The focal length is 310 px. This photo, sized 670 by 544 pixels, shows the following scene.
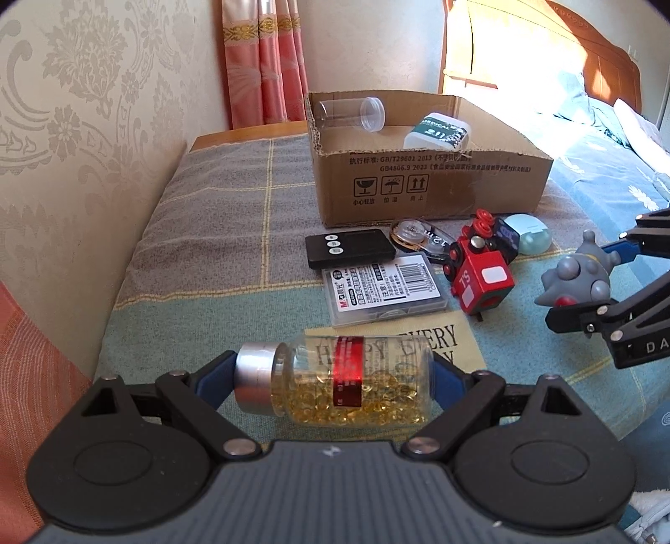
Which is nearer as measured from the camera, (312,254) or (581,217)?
(312,254)

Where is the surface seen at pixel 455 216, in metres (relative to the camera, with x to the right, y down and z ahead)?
(0.126, -0.065, 0.296)

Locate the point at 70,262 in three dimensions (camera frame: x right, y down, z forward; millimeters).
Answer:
(-203, -14, 179)

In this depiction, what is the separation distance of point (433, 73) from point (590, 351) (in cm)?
159.0

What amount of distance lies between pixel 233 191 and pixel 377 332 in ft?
0.755

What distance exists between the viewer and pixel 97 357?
0.200 m

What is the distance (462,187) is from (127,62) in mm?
398

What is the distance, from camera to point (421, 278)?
0.233 m

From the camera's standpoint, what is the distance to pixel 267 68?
73.8 cm

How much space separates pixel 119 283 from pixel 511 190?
40.5 centimetres

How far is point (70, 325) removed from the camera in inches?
6.78

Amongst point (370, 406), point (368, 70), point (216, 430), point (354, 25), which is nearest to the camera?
point (216, 430)

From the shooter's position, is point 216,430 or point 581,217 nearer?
point 216,430

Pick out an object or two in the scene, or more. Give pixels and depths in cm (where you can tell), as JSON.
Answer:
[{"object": "headboard", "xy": [586, 55]}, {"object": "cardboard box", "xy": [427, 184], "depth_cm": 26.3}, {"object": "toy train", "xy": [482, 276], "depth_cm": 18.6}, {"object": "bedding", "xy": [606, 141]}, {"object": "bed", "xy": [201, 218], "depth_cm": 29.0}]

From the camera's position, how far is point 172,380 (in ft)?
0.279

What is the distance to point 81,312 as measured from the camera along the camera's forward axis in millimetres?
187

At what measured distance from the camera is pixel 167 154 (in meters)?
0.393

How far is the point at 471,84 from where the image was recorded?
3.709 ft
